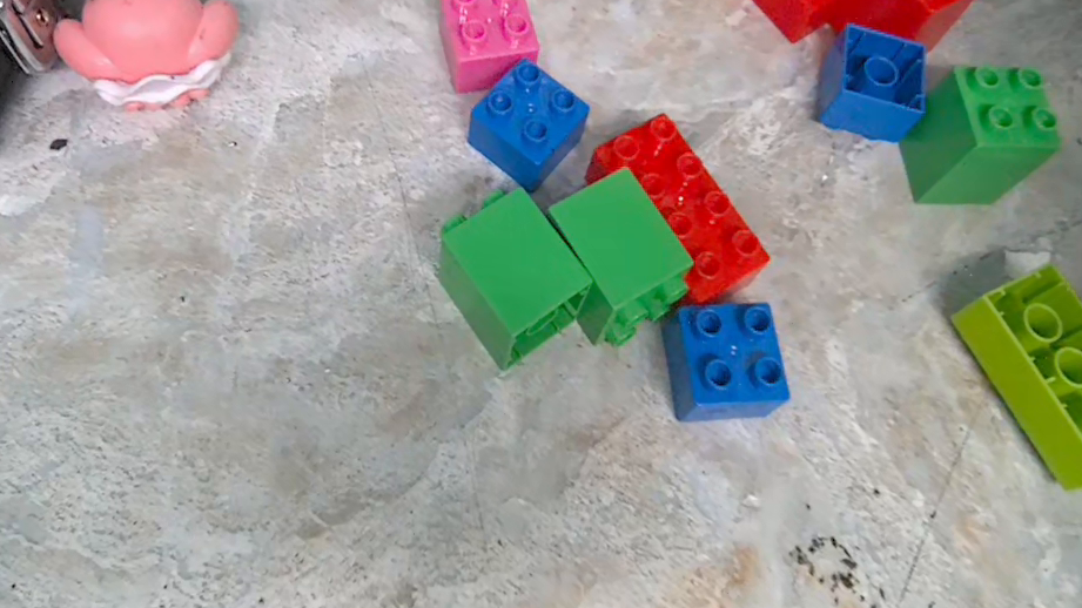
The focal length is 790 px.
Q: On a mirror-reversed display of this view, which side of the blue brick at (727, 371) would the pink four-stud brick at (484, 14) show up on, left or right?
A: right
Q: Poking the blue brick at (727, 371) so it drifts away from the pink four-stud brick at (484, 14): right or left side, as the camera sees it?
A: left
